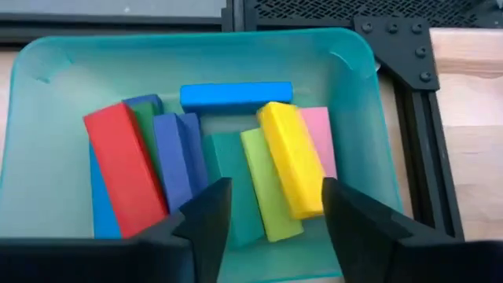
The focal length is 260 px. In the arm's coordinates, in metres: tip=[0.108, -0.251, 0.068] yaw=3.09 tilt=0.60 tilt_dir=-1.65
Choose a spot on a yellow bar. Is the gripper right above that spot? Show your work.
Yellow bar: at (292, 158)
Where the gripper would land: (267, 192)
Offset right in the picture ≈ 0.014 m
Offset up in the picture ≈ 0.020 m
Picture right, in the arm's axes = (cos(yaw), sin(yaw)) = (cos(3.09), sin(3.09)) = (-0.999, 0.052)
Picture up, in the arm's axes = (-sin(yaw), cos(yaw)) = (-0.052, -0.999)
Move = offset right × picture right + offset up × picture up = 0.014 × (-0.999, 0.052) + 0.020 × (-0.052, -0.999) = (-0.015, -0.019) m
Goal = tip + move = (0.108, -0.251) + (-0.015, -0.019) = (0.093, -0.270) m
Distance to move = √((-0.015)² + (-0.019)²) = 0.024 m
Lined up (within 0.02 m)? 0.024 ≥ 0.02, so no
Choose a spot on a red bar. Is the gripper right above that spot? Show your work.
Red bar: at (124, 168)
Where the gripper would land: (267, 192)
Offset right in the picture ≈ -0.081 m
Offset up in the picture ≈ 0.011 m
Picture right, in the arm's axes = (cos(yaw), sin(yaw)) = (cos(3.09), sin(3.09)) = (-0.999, 0.052)
Picture up, in the arm's axes = (-sin(yaw), cos(yaw)) = (-0.052, -0.999)
Move = offset right × picture right + offset up × picture up = -0.081 × (-0.999, 0.052) + 0.011 × (-0.052, -0.999) = (0.080, -0.015) m
Goal = tip + move = (0.108, -0.251) + (0.080, -0.015) = (0.188, -0.266) m
Distance to move = √(0.080² + (-0.015)²) = 0.081 m
Lined up (within 0.02 m)? 0.081 ≥ 0.02, so no
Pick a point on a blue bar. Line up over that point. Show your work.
Blue bar: at (236, 94)
Where the gripper would land: (267, 192)
Offset right in the picture ≈ -0.020 m
Offset up in the picture ≈ 0.063 m
Picture right, in the arm's axes = (cos(yaw), sin(yaw)) = (cos(3.09), sin(3.09)) = (-0.999, 0.052)
Picture up, in the arm's axes = (-sin(yaw), cos(yaw)) = (-0.052, -0.999)
Move = offset right × picture right + offset up × picture up = -0.020 × (-0.999, 0.052) + 0.063 × (-0.052, -0.999) = (0.017, -0.064) m
Goal = tip + move = (0.108, -0.251) + (0.017, -0.064) = (0.125, -0.315) m
Distance to move = √(0.017² + (-0.064)²) = 0.066 m
Lined up before moving (within 0.02 m)? 0.066 ≥ 0.02, so no
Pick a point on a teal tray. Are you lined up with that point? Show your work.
Teal tray: at (47, 181)
Where the gripper would land: (267, 192)
Offset right in the picture ≈ -0.121 m
Offset up in the picture ≈ 0.004 m
Picture right, in the arm's axes = (cos(yaw), sin(yaw)) = (cos(3.09), sin(3.09)) = (-0.999, 0.052)
Picture up, in the arm's axes = (-sin(yaw), cos(yaw)) = (-0.052, -0.999)
Move = offset right × picture right + offset up × picture up = -0.121 × (-0.999, 0.052) + 0.004 × (-0.052, -0.999) = (0.121, -0.010) m
Goal = tip + move = (0.108, -0.251) + (0.121, -0.010) = (0.229, -0.261) m
Distance to move = √(0.121² + (-0.010)²) = 0.121 m
Lined up (within 0.02 m)? 0.121 ≥ 0.02, so no
